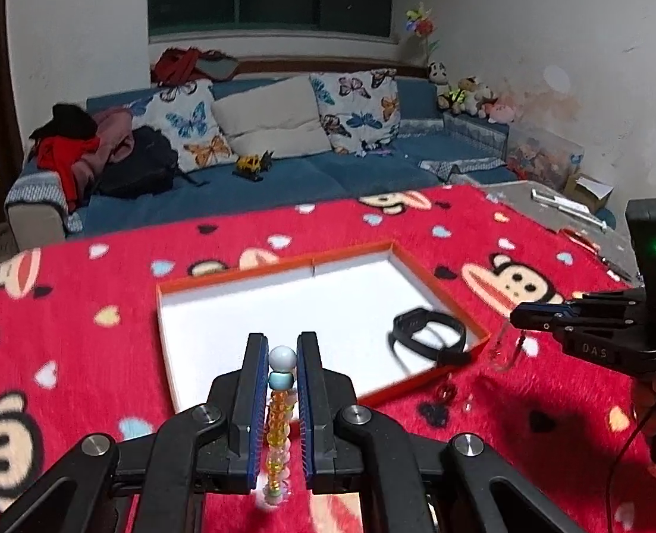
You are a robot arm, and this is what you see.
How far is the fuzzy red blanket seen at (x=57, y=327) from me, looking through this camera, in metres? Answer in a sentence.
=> The fuzzy red blanket seen at (x=57, y=327) lies at roughly 0.324 metres from the camera.
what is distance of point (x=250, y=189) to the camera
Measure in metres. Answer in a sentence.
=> Point (x=250, y=189) is at a depth of 1.419 metres.
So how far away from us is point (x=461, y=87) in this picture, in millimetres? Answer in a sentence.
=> The depth of point (x=461, y=87) is 2185 millimetres.
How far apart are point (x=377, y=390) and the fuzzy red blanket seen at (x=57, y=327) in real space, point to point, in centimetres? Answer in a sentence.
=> In the real scene, point (x=377, y=390) and the fuzzy red blanket seen at (x=57, y=327) are separated by 34.4 centimetres, point to point.
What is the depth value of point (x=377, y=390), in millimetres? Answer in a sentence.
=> Along the camera's viewing axis, point (x=377, y=390) is 285 millimetres out.
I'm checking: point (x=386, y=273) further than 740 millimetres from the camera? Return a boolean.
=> False
